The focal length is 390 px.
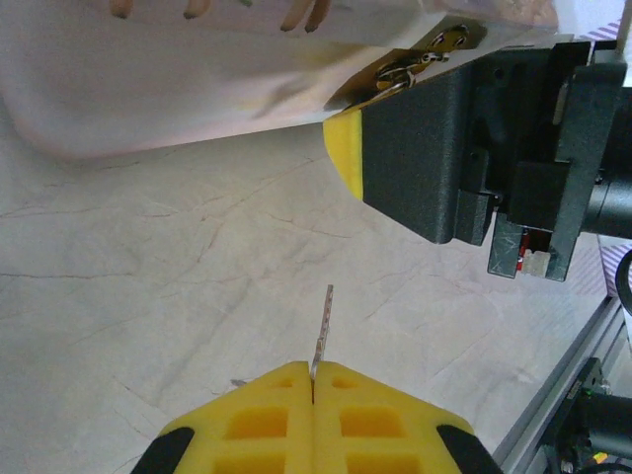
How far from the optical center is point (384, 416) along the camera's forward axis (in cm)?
7.2

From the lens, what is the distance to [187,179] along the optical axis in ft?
0.555

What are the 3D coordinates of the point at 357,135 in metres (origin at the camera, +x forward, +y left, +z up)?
(0.150, -0.018, 0.040)

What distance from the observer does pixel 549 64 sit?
4.50 inches

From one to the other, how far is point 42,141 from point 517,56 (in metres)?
0.158

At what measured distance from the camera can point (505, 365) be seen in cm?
34.8

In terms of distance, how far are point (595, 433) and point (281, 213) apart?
441 mm

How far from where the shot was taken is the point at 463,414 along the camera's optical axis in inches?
11.56

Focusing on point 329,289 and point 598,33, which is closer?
point 329,289

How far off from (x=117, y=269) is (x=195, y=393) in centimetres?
6.0

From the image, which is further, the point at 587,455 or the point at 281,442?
the point at 587,455

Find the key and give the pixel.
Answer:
(323, 327)

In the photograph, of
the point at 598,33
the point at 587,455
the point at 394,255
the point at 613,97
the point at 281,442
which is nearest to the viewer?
the point at 281,442

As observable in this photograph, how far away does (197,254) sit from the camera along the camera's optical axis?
0.169m

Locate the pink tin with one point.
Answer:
(198, 80)

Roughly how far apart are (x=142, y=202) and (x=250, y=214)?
51 mm

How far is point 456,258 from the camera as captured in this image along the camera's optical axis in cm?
31.2

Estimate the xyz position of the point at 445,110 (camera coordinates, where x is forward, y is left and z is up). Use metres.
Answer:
(0.125, -0.044, 0.041)

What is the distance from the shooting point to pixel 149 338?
151mm
